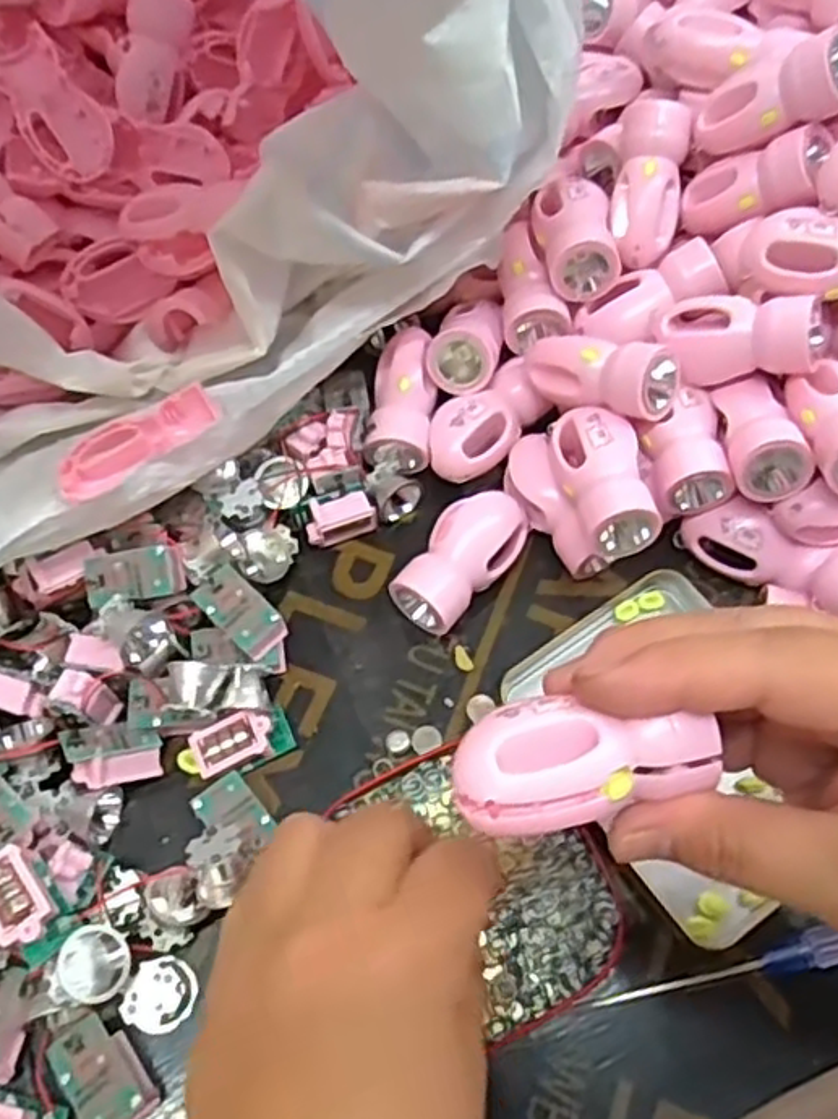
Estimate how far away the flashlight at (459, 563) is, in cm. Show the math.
Edge pixels: (515, 499), (402, 614)
Actual span ≈ 6.8 cm
Span in the image = √((515 - 402)² + (614 - 499)²) = 161 px
Focal length ≈ 910 px
Distance from the camera = focal length × actual span / span in the image = 910 × 6.8 / 161 = 38.4 cm
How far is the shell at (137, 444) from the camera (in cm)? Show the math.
Edge pixels: (59, 486), (208, 396)
Actual span ≈ 7.0 cm
Span in the image = √((208 - 59)² + (486 - 396)²) = 174 px
Distance from the camera = focal length × actual span / span in the image = 910 × 7.0 / 174 = 36.6 cm
